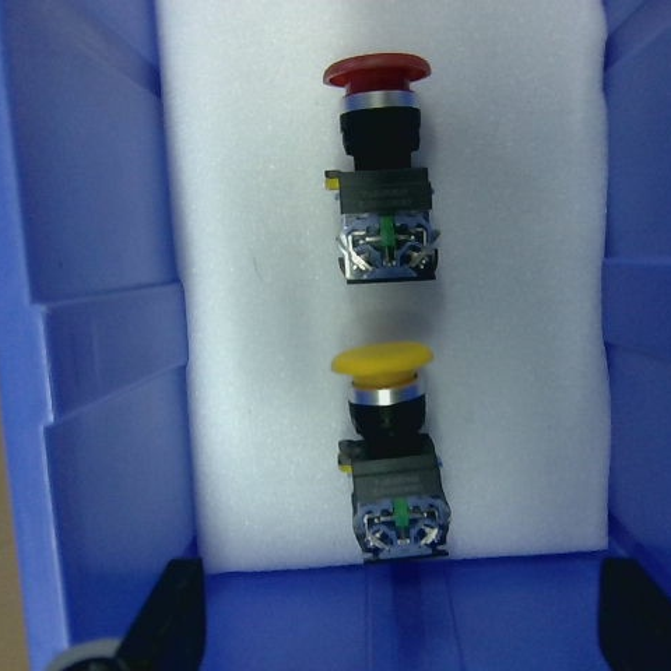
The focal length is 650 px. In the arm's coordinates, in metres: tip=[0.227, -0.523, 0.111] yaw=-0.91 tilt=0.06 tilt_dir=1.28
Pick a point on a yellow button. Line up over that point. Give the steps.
Yellow button: at (383, 364)
Where the gripper would land: (400, 482)
Gap right in the picture ~ -0.005 m
Gap up in the picture ~ 0.044 m
Picture right, in the arm's axes = (cos(yaw), sin(yaw)) = (cos(-0.91), sin(-0.91)) = (0.614, -0.790)
Picture up, in the arm's axes = (-sin(yaw), cos(yaw)) = (0.790, 0.614)
Move = gap right * picture right + gap up * picture up = -0.005 * (0.614, -0.790) + 0.044 * (0.790, 0.614) = (0.032, 0.031) m
Target = tip + move = (0.227, -0.523) + (0.032, 0.031) = (0.259, -0.492) m
Length of the move = sqrt(0.032**2 + 0.031**2) = 0.045 m
Lined up to begin with (within 0.02 m)? 0.045 >= 0.02, so no
